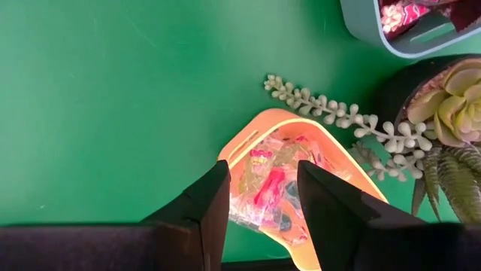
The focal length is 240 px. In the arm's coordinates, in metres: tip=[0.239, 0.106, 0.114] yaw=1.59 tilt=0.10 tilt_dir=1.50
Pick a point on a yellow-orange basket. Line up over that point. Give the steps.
Yellow-orange basket: at (337, 156)
Going straight down, the gripper lands at: (239, 108)
Error right in the picture ≈ 0.073 m
Error up in the picture ≈ -0.027 m
Picture right, in the arm's axes = (cos(yaw), sin(yaw)) = (cos(1.59), sin(1.59)) = (-0.019, 1.000)
Picture up, in the arm's axes = (-sin(yaw), cos(yaw)) = (-1.000, -0.019)
Move = error right * picture right + error up * picture up = 0.073 * (-0.019, 1.000) + (-0.027) * (-1.000, -0.019) = (0.026, 0.074) m
New position = tip + move = (0.239, 0.106) + (0.026, 0.074) = (0.265, 0.180) m
Length of the move = sqrt(0.026^2 + 0.074^2) = 0.078 m
Lined up before the move (within 0.02 m)? 0.078 >= 0.02, so no
